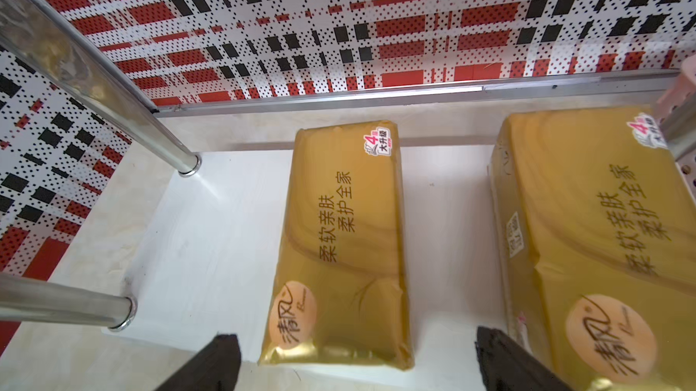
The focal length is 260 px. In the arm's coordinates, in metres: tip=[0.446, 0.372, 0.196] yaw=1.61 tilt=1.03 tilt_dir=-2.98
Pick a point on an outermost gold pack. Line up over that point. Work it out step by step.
Outermost gold pack: pixel (339, 319)
Going straight down, the gripper lands at: (373, 359)
Gap right in the picture ≈ -0.016 m
Gap up in the picture ≈ 0.017 m
Picture right, in the arm's axes = (cos(yaw), sin(yaw)) = (cos(1.61), sin(1.61)) = (-0.039, 0.999)
Picture up, in the arm's axes = (-sin(yaw), cos(yaw)) = (-0.999, -0.039)
Move = gap right × picture right + gap up × picture up = -0.016 × (-0.039, 0.999) + 0.017 × (-0.999, -0.039) = (-0.016, -0.017) m
Target = tip + move = (0.446, 0.372) + (-0.016, -0.017) = (0.430, 0.355) m
Length of the move = √((-0.016)² + (-0.017)²) = 0.023 m
Lined up already (within 0.02 m)? 0.023 ≥ 0.02, so no
